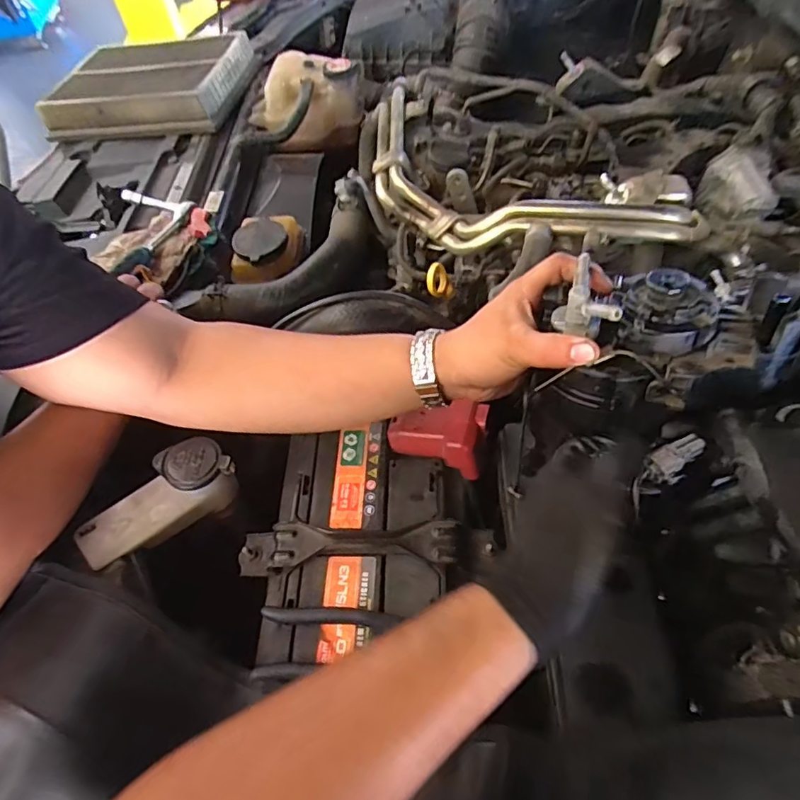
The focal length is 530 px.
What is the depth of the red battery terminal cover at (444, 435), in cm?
50.1
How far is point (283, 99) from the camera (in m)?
0.832
